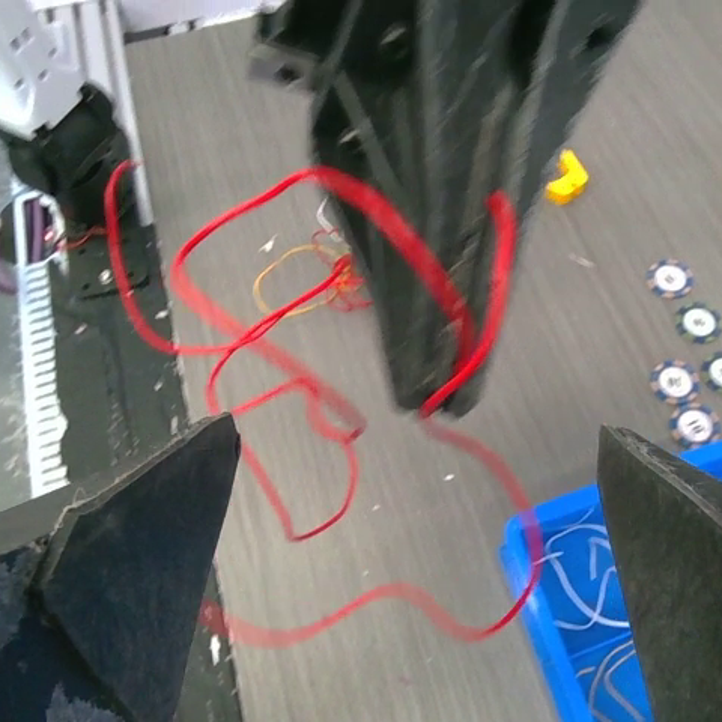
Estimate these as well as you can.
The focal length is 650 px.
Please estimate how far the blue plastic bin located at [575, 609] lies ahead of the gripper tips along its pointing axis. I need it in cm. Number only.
7.9

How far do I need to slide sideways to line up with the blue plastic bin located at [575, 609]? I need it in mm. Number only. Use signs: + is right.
111

